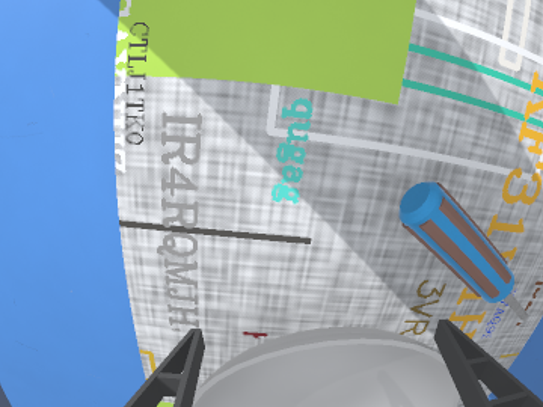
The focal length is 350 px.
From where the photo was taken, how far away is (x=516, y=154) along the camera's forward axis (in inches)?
5.30

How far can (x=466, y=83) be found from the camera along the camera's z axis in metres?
0.123

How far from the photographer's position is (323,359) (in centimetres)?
17.7

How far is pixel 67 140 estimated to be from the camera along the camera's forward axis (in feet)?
0.433

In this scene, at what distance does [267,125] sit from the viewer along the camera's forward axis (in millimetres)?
131

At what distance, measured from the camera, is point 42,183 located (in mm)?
139

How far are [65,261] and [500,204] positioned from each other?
0.220 metres

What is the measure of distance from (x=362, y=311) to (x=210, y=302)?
77 mm

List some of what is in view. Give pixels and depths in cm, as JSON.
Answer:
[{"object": "screwdriver", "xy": [457, 243], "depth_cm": 12.8}, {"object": "bowl", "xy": [322, 404], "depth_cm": 19.6}]

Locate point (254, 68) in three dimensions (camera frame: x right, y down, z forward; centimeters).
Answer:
(-0.7, -5.0, 12.2)

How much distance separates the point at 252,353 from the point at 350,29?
0.133 meters

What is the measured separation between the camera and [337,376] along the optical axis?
0.184m

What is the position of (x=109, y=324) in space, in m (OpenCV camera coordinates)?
(-0.092, 0.067, 0.173)

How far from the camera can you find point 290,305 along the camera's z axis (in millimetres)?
166

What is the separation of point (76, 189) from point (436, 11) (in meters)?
0.169
